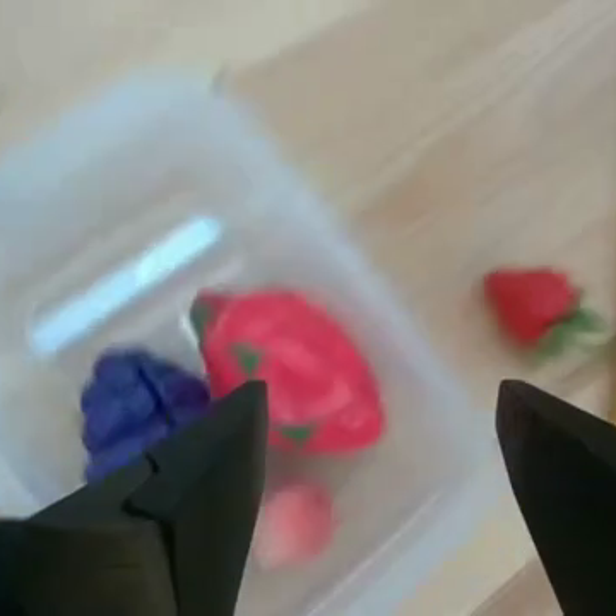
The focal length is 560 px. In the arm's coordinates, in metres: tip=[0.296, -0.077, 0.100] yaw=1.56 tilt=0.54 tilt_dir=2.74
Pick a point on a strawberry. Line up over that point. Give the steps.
Strawberry: at (533, 296)
Going straight down, the gripper lands at: (326, 403)
Gap right in the picture ≈ 0.087 m
Gap up in the picture ≈ 0.039 m
Picture right, in the arm's axes = (cos(yaw), sin(yaw)) = (cos(1.56), sin(1.56)) = (0.011, 1.000)
Picture up, in the arm's axes = (-sin(yaw), cos(yaw)) = (-1.000, 0.011)
Move = gap right × picture right + gap up × picture up = 0.087 × (0.011, 1.000) + 0.039 × (-1.000, 0.011) = (-0.038, 0.087) m
New position = tip + move = (0.296, -0.077) + (-0.038, 0.087) = (0.258, 0.010) m
Length of the move = √((-0.038)² + 0.087²) = 0.095 m
Already lined up (within 0.02 m)? 0.095 ≥ 0.02, so no
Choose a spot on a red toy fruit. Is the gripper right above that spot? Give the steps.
Red toy fruit: at (274, 341)
Going straight down, the gripper lands at: (326, 403)
Gap right in the picture ≈ -0.016 m
Gap up in the picture ≈ 0.019 m
Picture right, in the arm's axes = (cos(yaw), sin(yaw)) = (cos(1.56), sin(1.56)) = (0.011, 1.000)
Picture up, in the arm's axes = (-sin(yaw), cos(yaw)) = (-1.000, 0.011)
Move = gap right × picture right + gap up × picture up = -0.016 × (0.011, 1.000) + 0.019 × (-1.000, 0.011) = (-0.019, -0.016) m
New position = tip + move = (0.296, -0.077) + (-0.019, -0.016) = (0.277, -0.093) m
Length of the move = √((-0.019)² + (-0.016)²) = 0.025 m
Lined up (within 0.02 m)? 0.025 ≥ 0.02, so no
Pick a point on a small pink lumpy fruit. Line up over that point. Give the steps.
Small pink lumpy fruit: at (293, 533)
Going straight down, the gripper lands at: (326, 403)
Gap right in the picture ≈ -0.008 m
Gap up in the picture ≈ -0.043 m
Picture right, in the arm's axes = (cos(yaw), sin(yaw)) = (cos(1.56), sin(1.56)) = (0.011, 1.000)
Picture up, in the arm's axes = (-sin(yaw), cos(yaw)) = (-1.000, 0.011)
Move = gap right × picture right + gap up × picture up = -0.008 × (0.011, 1.000) + (-0.043) × (-1.000, 0.011) = (0.043, -0.008) m
New position = tip + move = (0.296, -0.077) + (0.043, -0.008) = (0.339, -0.085) m
Length of the move = √(0.043² + (-0.008)²) = 0.044 m
Already lined up (within 0.02 m)? 0.044 ≥ 0.02, so no
